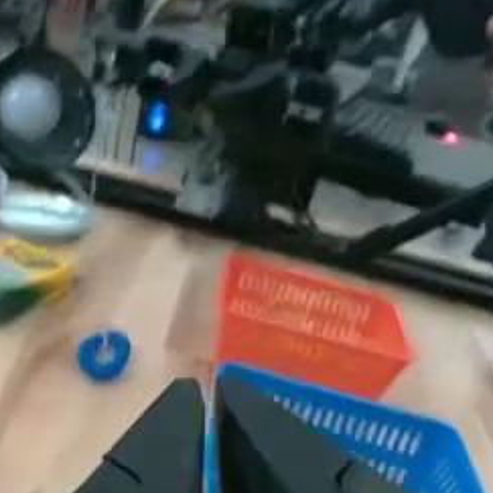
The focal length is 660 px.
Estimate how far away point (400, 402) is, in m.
0.517
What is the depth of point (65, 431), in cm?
40.0
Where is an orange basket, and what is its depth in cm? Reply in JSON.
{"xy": [343, 347], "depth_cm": 47.2}
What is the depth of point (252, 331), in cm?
48.0
